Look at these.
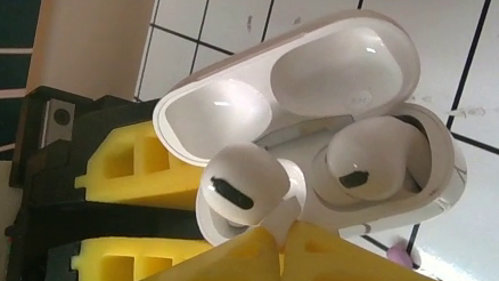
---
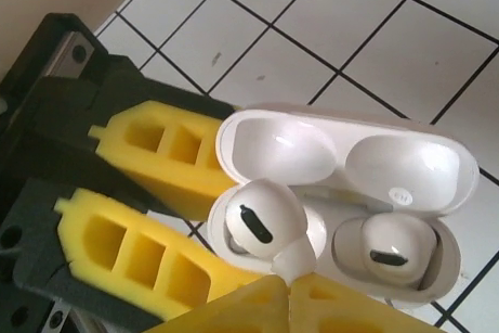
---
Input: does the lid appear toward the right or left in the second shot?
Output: right
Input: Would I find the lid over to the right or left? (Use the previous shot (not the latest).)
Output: right
